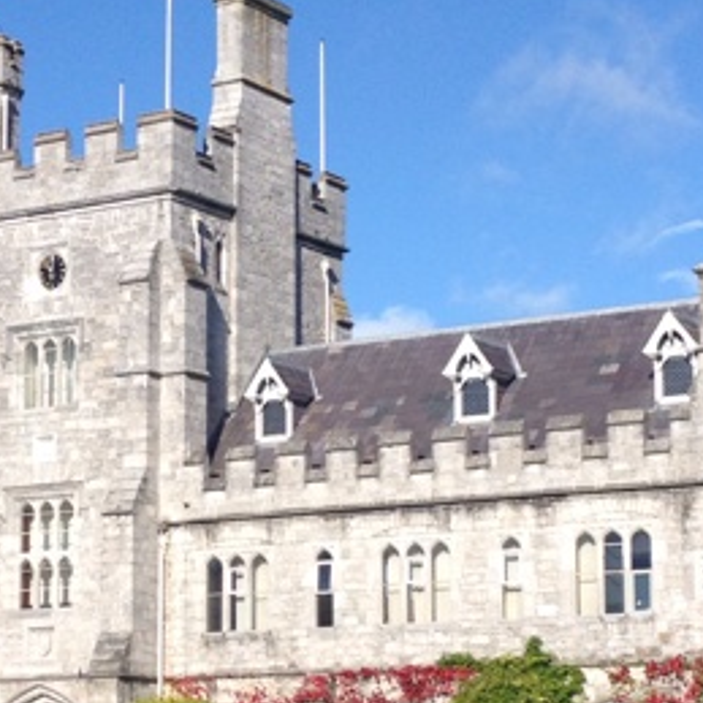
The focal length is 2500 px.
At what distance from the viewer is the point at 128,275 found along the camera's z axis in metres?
48.5

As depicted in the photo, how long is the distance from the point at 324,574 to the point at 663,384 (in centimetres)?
733

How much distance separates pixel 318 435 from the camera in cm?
4836

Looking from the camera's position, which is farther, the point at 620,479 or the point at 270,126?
the point at 270,126

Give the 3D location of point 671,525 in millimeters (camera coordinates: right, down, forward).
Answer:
(5453, 2958, 42843)

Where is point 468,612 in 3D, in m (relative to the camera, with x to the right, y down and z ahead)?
(2.08, 4.66, 44.86)

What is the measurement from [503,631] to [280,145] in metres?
13.1

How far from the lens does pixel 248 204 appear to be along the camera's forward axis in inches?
2018

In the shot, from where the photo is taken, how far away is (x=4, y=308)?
50.7 m

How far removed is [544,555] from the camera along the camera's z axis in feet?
145

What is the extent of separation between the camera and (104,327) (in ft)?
161

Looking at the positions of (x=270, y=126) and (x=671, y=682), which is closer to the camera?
(x=671, y=682)

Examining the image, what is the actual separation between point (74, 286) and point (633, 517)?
12922 millimetres

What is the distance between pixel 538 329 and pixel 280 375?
517 centimetres

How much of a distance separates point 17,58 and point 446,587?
15475mm

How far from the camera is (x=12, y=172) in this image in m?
51.1

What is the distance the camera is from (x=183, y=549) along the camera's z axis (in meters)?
48.1

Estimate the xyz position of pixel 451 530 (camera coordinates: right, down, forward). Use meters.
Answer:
(1.80, 3.22, 45.13)

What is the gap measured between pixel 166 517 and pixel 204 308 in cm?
416

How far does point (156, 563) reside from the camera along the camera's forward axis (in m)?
48.2

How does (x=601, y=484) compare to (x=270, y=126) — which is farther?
(x=270, y=126)
